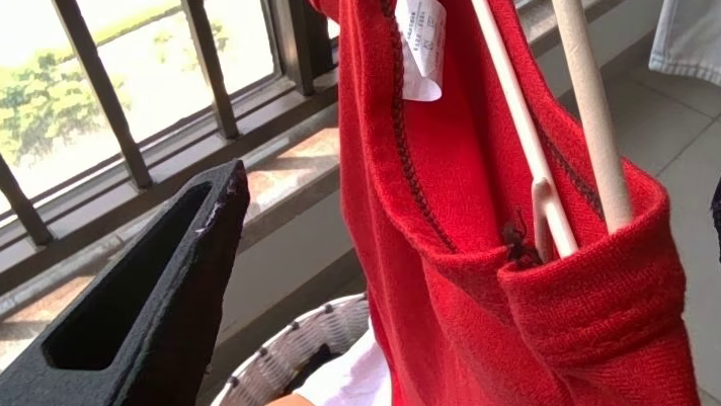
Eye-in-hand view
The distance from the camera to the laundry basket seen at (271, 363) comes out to 58 centimeters.
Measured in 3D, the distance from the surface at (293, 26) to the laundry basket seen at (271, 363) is 36 centimeters.
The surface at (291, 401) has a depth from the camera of 53 centimeters.
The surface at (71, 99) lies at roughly 66 centimeters from the camera.
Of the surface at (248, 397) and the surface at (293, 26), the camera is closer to the surface at (248, 397).
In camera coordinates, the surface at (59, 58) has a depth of 63 centimeters.
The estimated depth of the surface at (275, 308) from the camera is 80 centimeters.
